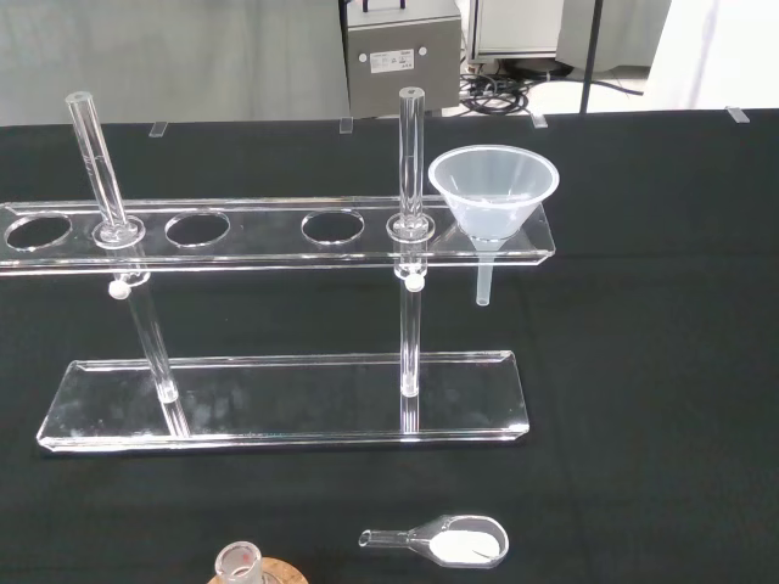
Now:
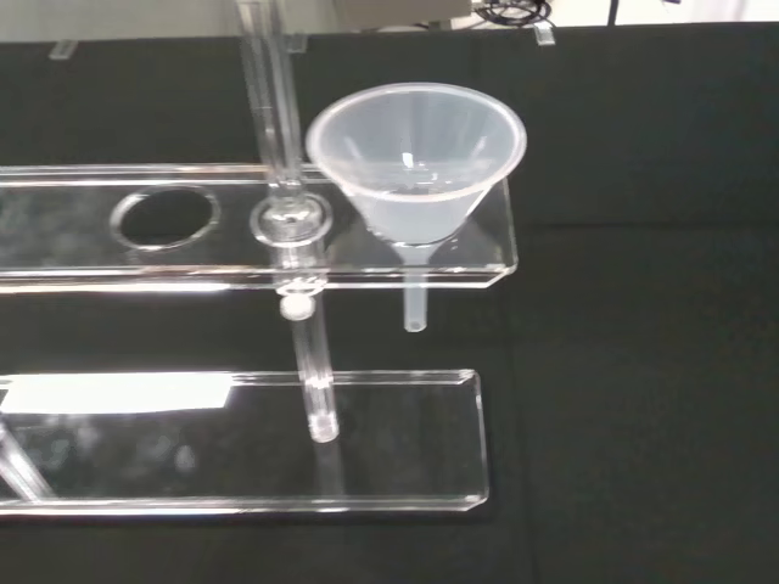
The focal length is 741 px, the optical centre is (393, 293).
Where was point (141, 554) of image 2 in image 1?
[291, 468]
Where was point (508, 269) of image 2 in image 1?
[550, 253]
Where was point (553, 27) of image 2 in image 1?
[542, 114]
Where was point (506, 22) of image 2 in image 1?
[489, 111]
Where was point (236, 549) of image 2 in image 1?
[357, 463]
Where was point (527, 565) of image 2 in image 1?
[559, 469]
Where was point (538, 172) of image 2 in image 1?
hidden
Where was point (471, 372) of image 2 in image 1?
[509, 352]
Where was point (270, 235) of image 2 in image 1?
[398, 236]
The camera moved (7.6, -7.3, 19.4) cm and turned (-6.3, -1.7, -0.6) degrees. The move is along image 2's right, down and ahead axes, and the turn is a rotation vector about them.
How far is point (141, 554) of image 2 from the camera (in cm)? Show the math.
Same point in image 1: (291, 468)
Lens distortion: small
Without the rotation = (291, 468) rotated by (6.3, 1.7, 0.6) degrees = (314, 382)
Disparity in x = 314 - 141 = 173 px
Pixels from centre = 314 - 393 = -79 px
Depth = (focal length * move right - pixels from centre * move ahead) / disparity = (741 * 7.6 - (-79) * 19.4) / 173 = (5631.6 - (-1532.6)) / 173 = 7164.2 / 173 = 41.4 cm
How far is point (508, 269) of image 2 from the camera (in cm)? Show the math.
Same point in image 1: (550, 253)
Lens distortion: small
Without the rotation = (550, 253) rotated by (6.3, 1.7, 0.6) degrees = (576, 172)
Disparity in y = 172 - 269 = -97 px
Pixels from centre = 172 - 293 = -121 px
Depth = (focal length * move down - pixels from centre * move ahead) / disparity = (741 * (-7.3) - (-121) * 19.4) / (-97) = (-5409.3 - (-2347.4)) / (-97) = -3061.9 / (-97) = 31.6 cm
